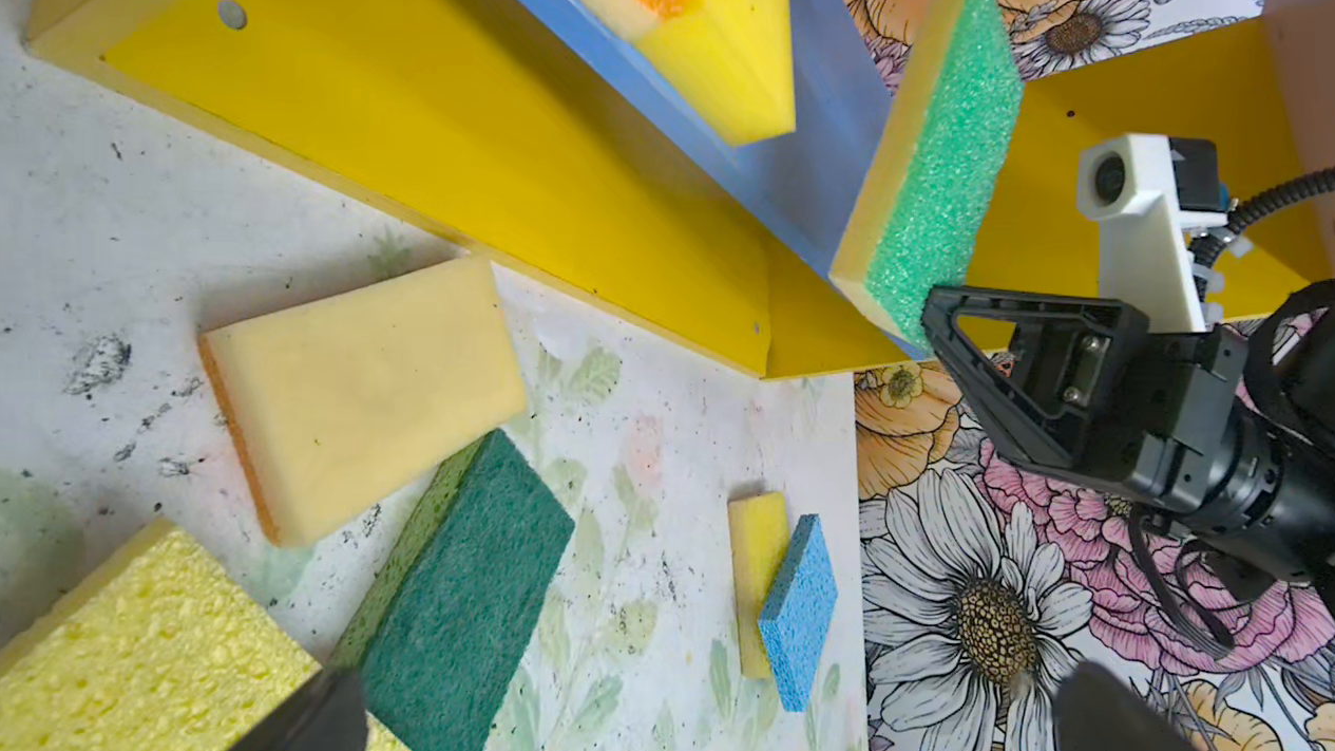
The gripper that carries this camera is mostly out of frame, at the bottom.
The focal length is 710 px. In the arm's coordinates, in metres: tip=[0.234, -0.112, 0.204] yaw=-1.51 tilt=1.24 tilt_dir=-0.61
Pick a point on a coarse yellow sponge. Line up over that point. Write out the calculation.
Coarse yellow sponge: pixel (90, 714)
Going straight down, the gripper lands at: (70, 669)
Gap right in the image: about 0.007 m
Gap up in the image: about -0.010 m
Image right, in the arm's axes = (cos(yaw), sin(yaw)) = (cos(-1.51), sin(-1.51)) = (0.061, -0.998)
Image up, in the arm's axes = (-sin(yaw), cos(yaw)) = (0.998, 0.061)
Move = gap right * image right + gap up * image up = 0.007 * (0.061, -0.998) + (-0.010) * (0.998, 0.061) = (-0.010, -0.008) m
Goal = tip + move = (0.234, -0.112) + (-0.010, -0.008) = (0.224, -0.120) m
Length of the move = sqrt((-0.010)^2 + (-0.008)^2) = 0.013 m
Lined up already (within 0.02 m)? 0.013 < 0.02, so yes
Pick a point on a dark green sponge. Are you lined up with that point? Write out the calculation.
Dark green sponge: pixel (457, 593)
Going straight down, the gripper lands at: (70, 669)
Gap right in the image: about 0.125 m
Gap up in the image: about 0.016 m
Image right, in the arm's axes = (cos(yaw), sin(yaw)) = (cos(-1.51), sin(-1.51)) = (0.061, -0.998)
Image up, in the arm's axes = (-sin(yaw), cos(yaw)) = (0.998, 0.061)
Move = gap right * image right + gap up * image up = 0.125 * (0.061, -0.998) + 0.016 * (0.998, 0.061) = (0.024, -0.124) m
Goal = tip + move = (0.234, -0.112) + (0.024, -0.124) = (0.258, -0.236) m
Length of the move = sqrt(0.024^2 + (-0.124)^2) = 0.126 m
Lined up (within 0.02 m)? 0.126 >= 0.02, so no
